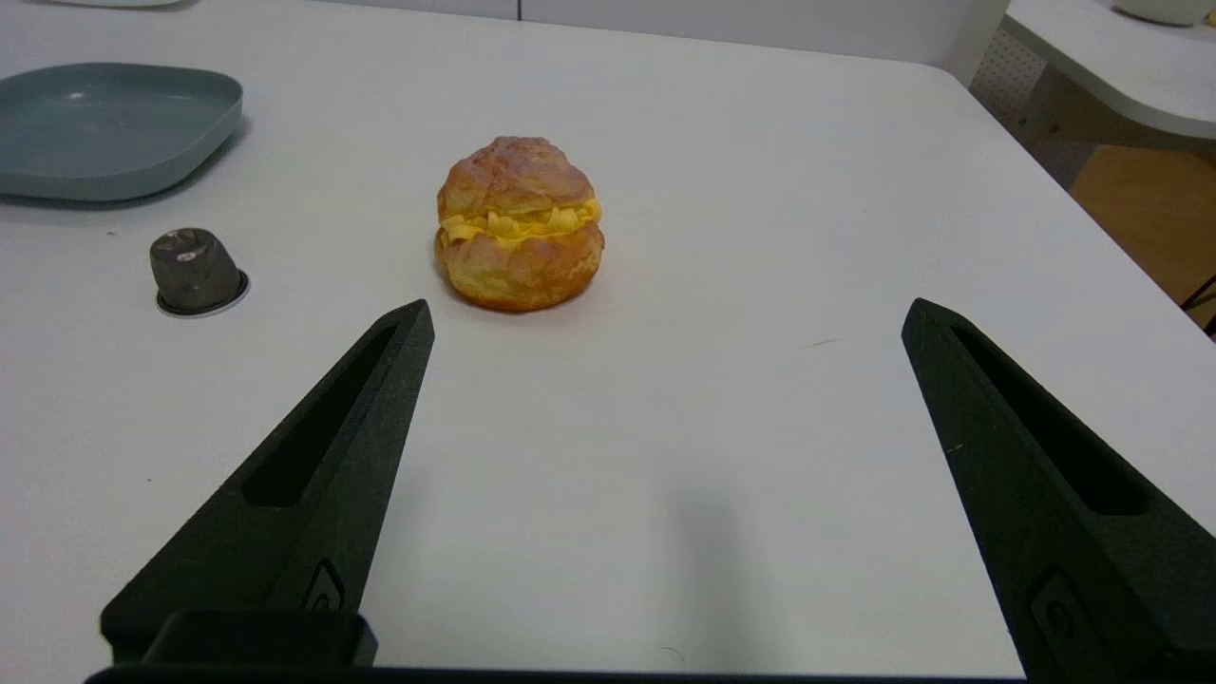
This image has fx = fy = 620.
Input: is the golden-brown cream puff bun @ (517,238) thinner than 5.9 in across
Return a boolean.
Output: true
Input: What's the distance to the blue-grey dish @ (111,126) from the camera position (inches)?
Output: 14.2
Input: the depth at the golden-brown cream puff bun @ (517,238) (inches)?
Output: 9.9
Input: Measure the golden-brown cream puff bun @ (517,238) to the blue-grey dish @ (111,126), straight line. Give it in inches.
Output: 11.5
